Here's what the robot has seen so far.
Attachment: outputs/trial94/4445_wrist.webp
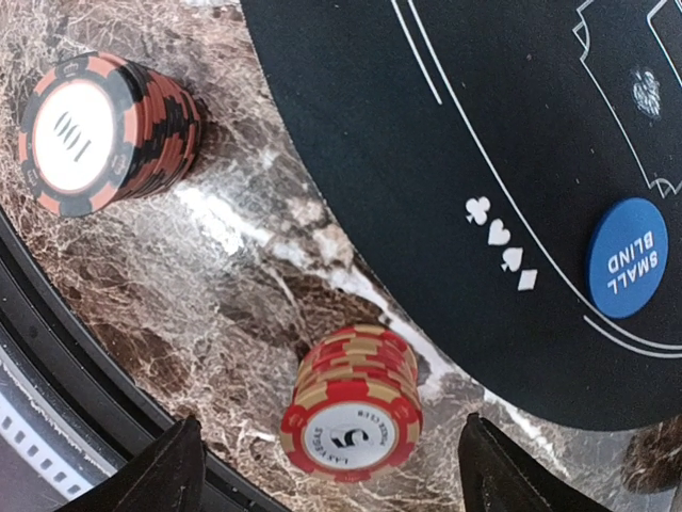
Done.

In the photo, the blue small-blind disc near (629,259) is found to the right of the gripper.
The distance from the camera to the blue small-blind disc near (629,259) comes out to 0.110 m.
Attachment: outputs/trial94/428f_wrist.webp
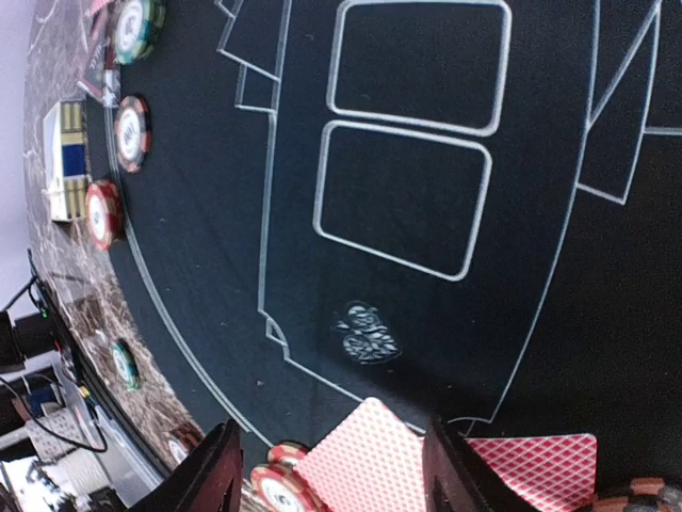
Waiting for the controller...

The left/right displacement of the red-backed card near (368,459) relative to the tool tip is 0.013 m right.
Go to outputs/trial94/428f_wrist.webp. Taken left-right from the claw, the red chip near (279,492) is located 0.024 m left.
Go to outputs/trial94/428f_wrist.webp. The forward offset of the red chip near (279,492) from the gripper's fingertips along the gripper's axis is 0.019 m.
